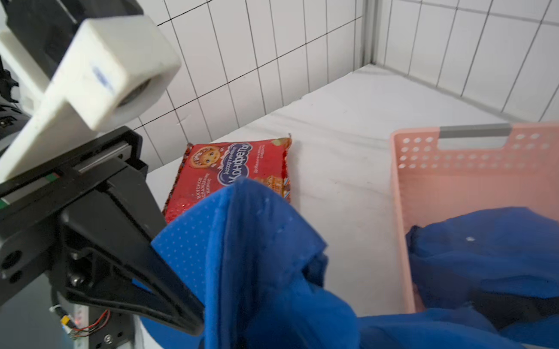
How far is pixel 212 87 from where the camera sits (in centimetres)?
67.0

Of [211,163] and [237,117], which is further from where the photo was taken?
[237,117]

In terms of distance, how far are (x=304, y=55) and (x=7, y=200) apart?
747 mm

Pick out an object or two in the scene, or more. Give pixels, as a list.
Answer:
- baseball cap (289, 331)

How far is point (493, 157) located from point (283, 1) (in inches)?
18.92

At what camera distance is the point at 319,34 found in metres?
0.758

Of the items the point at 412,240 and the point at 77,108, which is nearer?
the point at 77,108

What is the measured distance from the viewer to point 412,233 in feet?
1.388

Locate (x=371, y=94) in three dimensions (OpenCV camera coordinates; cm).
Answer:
(20.4, -17.3, 73.5)

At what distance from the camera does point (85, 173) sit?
123 millimetres

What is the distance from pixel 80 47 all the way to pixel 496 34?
2.319 feet

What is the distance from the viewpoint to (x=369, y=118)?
0.669 meters

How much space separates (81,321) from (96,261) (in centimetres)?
42.0

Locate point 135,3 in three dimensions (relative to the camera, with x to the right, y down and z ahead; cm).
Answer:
(-4.6, -5.1, 8.6)

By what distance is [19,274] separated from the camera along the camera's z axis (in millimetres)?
103

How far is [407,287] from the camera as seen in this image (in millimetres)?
324

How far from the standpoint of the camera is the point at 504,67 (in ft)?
2.018

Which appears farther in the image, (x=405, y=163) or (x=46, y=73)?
(x=405, y=163)
